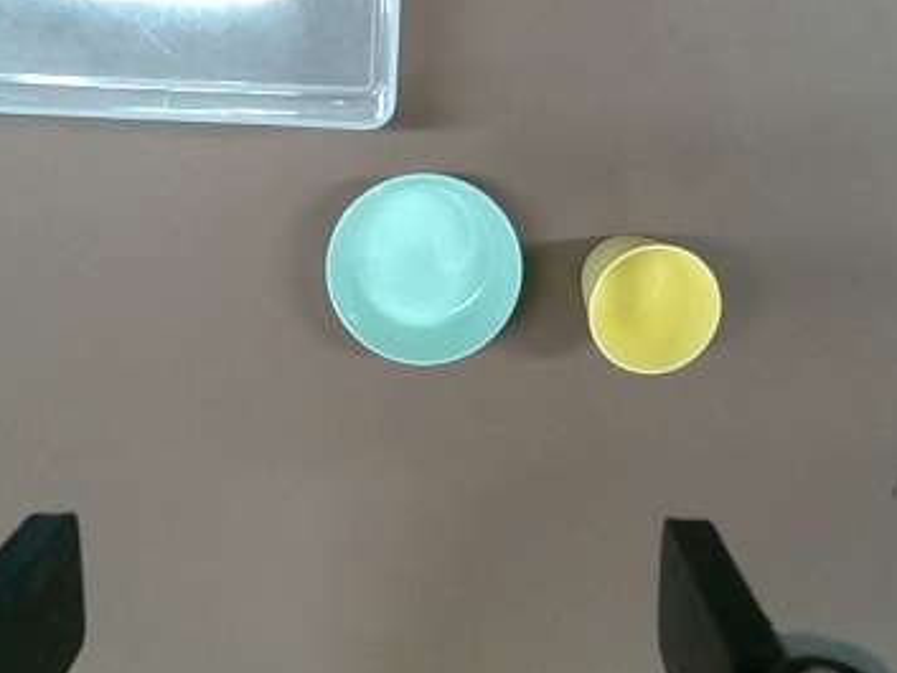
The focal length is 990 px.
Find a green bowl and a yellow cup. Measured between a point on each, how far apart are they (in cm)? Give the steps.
Green bowl: at (420, 252), depth: about 64.1 cm
Yellow cup: at (654, 298), depth: about 59.6 cm
Offset in the image plane: about 14.4 cm
Depth offset = 64.1 - 59.6 = 4.5 cm
Straight-line distance = sqrt(offset in the image plane^2 + depth offset^2) = sqrt(14.4^2 + 4.5^2) = 15.1 cm
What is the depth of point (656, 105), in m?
0.630
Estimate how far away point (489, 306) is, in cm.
63.1
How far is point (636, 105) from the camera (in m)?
0.629
